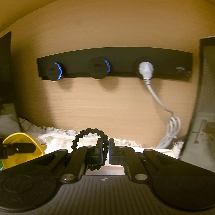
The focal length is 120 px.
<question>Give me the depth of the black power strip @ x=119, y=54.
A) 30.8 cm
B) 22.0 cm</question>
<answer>A) 30.8 cm</answer>
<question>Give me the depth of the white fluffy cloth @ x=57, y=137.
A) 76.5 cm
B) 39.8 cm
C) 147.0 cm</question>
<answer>B) 39.8 cm</answer>
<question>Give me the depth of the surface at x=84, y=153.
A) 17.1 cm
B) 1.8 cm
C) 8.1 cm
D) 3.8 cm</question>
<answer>C) 8.1 cm</answer>
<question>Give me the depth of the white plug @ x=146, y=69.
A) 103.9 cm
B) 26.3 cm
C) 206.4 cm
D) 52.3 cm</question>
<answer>B) 26.3 cm</answer>
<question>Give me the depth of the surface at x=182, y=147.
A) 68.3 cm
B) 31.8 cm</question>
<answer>B) 31.8 cm</answer>
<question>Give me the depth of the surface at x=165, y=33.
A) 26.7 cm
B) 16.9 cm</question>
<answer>A) 26.7 cm</answer>
